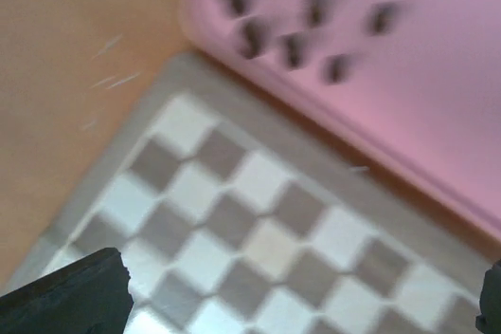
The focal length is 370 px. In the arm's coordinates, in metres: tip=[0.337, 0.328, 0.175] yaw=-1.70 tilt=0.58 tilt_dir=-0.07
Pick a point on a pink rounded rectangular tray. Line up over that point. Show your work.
Pink rounded rectangular tray: at (476, 98)
Going straight down, the gripper lands at: (317, 228)
Error right in the picture ~ 0.111 m
Error up in the picture ~ 0.089 m
Picture right, in the arm's axes = (cos(yaw), sin(yaw)) = (cos(-1.70), sin(-1.70)) = (-0.129, -0.992)
Picture up, in the arm's axes = (-sin(yaw), cos(yaw)) = (0.992, -0.129)
Move = error right * picture right + error up * picture up = 0.111 * (-0.129, -0.992) + 0.089 * (0.992, -0.129) = (0.074, -0.122) m
Target = tip + move = (0.337, 0.328) + (0.074, -0.122) = (0.411, 0.206) m
Distance to move = sqrt(0.074**2 + (-0.122)**2) = 0.143 m
Lined up before the move (within 0.02 m)? 0.143 >= 0.02, so no
